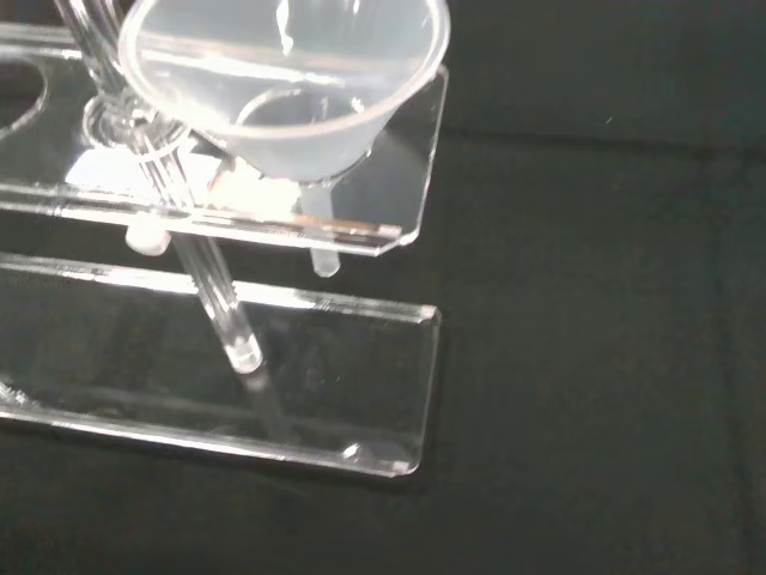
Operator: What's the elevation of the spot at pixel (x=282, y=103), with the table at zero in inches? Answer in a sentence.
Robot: Measured up from the table, the spot at pixel (x=282, y=103) is at 8 in.
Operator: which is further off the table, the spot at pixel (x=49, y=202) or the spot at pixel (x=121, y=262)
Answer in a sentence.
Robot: The one that's higher is the spot at pixel (x=49, y=202).
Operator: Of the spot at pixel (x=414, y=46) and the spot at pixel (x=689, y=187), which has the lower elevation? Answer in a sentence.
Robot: The one that's lower is the spot at pixel (x=689, y=187).
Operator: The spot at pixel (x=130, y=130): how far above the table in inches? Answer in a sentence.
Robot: Relative to the table, the height of the spot at pixel (x=130, y=130) is 7 in.
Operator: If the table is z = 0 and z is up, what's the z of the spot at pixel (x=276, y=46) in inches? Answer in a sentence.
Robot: Measured up from the table, the spot at pixel (x=276, y=46) is at 8 in.
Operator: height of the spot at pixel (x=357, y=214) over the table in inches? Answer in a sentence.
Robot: The spot at pixel (x=357, y=214) is 7 in above the table.
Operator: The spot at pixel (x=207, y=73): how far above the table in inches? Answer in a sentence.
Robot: The spot at pixel (x=207, y=73) is 8 in above the table.
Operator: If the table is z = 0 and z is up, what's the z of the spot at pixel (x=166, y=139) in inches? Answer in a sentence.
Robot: Measured up from the table, the spot at pixel (x=166, y=139) is at 7 in.
